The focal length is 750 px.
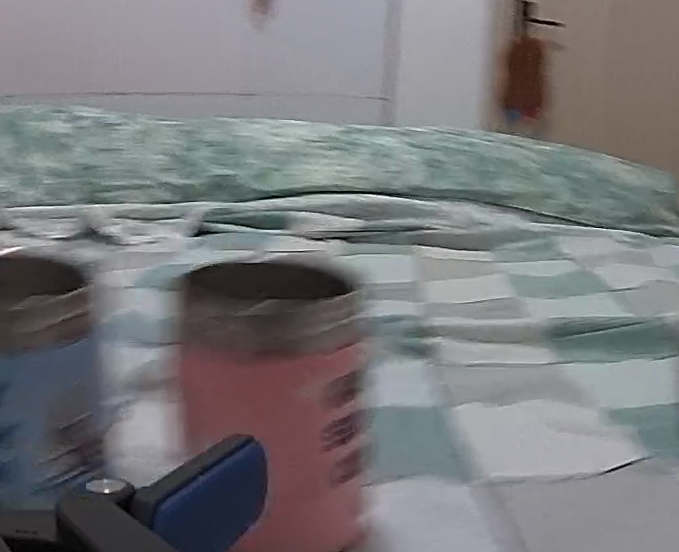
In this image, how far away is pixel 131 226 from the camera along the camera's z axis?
1012 millimetres

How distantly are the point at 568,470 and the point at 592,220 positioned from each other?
0.793 m

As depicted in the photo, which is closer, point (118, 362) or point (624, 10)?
point (118, 362)

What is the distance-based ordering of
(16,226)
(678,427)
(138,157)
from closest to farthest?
(678,427)
(16,226)
(138,157)

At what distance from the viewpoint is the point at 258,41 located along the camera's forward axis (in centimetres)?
217.7

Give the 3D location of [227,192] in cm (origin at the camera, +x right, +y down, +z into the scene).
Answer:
(-16.5, -11.9, 107.5)

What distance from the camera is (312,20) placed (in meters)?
2.160

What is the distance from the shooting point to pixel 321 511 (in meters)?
0.271

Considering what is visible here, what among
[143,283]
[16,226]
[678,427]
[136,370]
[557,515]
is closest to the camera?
[557,515]

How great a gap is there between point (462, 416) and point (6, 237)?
75.0 cm

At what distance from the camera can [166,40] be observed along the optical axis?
2.178 meters

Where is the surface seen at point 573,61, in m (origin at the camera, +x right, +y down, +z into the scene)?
(0.709, -0.671, 2.171)

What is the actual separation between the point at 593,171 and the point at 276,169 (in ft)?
1.671

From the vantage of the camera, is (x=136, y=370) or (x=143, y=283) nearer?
(x=136, y=370)

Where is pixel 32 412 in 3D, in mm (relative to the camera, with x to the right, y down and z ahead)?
(-116, 50, 259)

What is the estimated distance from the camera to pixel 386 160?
1.104 meters

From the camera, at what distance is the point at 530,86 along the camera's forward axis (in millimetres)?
2154

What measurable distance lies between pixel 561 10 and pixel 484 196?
53.63 inches

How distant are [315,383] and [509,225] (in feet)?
2.702

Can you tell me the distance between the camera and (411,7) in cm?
215.0

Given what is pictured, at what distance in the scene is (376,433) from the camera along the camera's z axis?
1.327 ft

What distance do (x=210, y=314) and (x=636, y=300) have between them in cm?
52.9

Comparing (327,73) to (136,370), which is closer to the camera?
(136,370)
